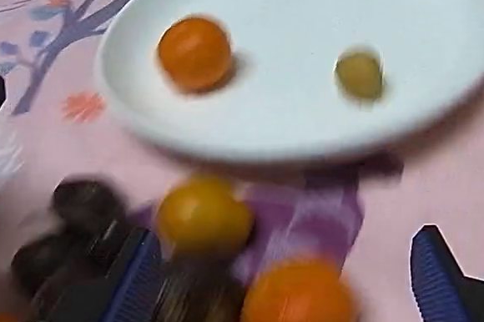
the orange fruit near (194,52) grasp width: 4 centimeters
